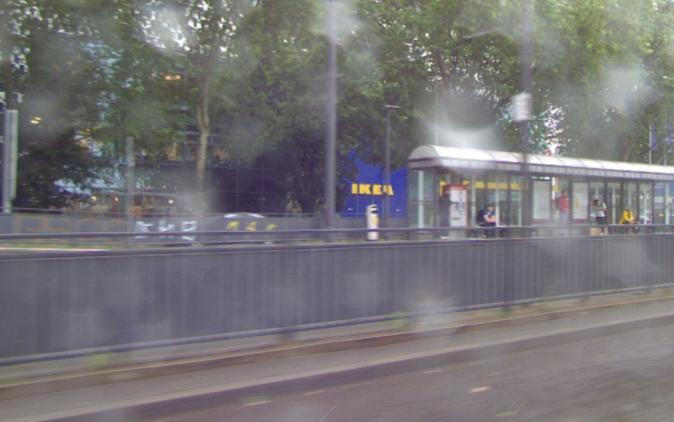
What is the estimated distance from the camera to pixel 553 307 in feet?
23.7

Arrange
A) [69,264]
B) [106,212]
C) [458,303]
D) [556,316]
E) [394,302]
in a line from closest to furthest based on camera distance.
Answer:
[394,302]
[458,303]
[556,316]
[69,264]
[106,212]

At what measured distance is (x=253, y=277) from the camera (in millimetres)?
5144

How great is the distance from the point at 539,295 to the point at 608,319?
777 millimetres

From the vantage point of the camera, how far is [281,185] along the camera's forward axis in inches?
1961

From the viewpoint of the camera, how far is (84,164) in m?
37.4

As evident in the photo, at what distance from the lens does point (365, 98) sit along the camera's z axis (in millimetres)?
31223

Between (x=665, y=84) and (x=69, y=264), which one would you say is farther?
(x=665, y=84)

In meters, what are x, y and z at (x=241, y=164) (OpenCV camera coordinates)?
(-9.29, -4.32, 58.99)

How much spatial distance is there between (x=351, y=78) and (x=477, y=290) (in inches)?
1029

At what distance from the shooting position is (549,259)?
7.26m

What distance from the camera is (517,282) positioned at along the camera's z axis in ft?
23.3

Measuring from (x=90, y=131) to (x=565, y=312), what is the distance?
37792mm

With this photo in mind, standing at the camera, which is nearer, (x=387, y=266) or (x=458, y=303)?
(x=387, y=266)

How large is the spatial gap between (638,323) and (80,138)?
3623cm

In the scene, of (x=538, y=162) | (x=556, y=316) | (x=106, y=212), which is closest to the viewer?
(x=556, y=316)

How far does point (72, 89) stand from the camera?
38.0 m

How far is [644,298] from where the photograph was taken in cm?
813

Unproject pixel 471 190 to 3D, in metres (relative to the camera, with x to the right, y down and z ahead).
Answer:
(5.41, -0.79, 24.61)

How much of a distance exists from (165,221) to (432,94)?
1003 inches

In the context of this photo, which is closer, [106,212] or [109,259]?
[109,259]

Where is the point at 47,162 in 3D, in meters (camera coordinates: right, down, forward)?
(-16.84, -2.72, 35.24)

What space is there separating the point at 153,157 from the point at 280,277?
40641 millimetres
